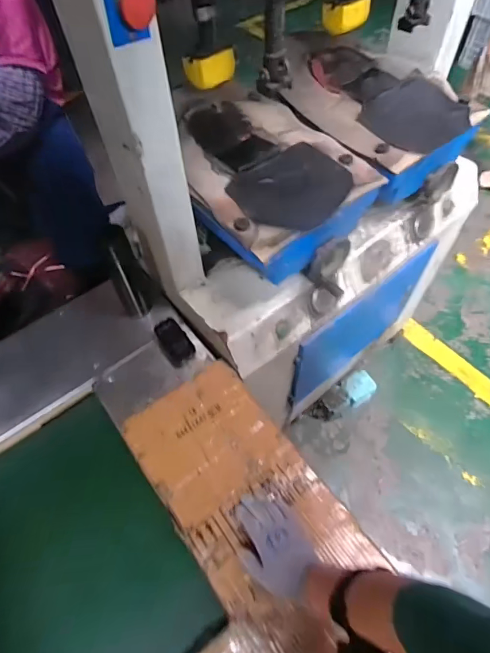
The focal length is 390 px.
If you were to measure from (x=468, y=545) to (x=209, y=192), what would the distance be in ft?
4.411

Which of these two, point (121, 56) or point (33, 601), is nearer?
point (121, 56)

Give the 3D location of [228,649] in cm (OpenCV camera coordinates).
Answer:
(-2.5, 47.8, 58.0)

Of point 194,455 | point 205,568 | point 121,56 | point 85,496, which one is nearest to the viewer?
point 121,56

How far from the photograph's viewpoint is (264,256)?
0.663m

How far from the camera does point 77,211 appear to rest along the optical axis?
136.7 centimetres

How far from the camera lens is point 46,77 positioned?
1.033m

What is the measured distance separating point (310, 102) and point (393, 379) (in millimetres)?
1102

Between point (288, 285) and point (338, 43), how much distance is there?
635mm

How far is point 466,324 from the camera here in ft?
5.815

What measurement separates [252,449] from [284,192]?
0.474 metres

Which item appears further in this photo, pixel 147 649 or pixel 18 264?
pixel 18 264

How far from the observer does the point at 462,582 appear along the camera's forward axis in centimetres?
121.9

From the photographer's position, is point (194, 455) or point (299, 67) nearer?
point (194, 455)

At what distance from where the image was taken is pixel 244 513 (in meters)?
0.651

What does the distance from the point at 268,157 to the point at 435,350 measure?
4.152ft

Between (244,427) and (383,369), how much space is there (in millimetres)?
1041

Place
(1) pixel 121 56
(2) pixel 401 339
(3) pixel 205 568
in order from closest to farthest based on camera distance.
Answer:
1. (1) pixel 121 56
2. (3) pixel 205 568
3. (2) pixel 401 339

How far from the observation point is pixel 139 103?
1.692 feet

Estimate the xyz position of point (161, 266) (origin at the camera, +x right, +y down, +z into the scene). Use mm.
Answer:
(-179, -129, 831)

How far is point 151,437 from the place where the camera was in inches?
28.96

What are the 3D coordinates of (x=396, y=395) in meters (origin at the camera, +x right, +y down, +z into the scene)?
(0.586, 0.269, 1.541)

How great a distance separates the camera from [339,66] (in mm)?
927
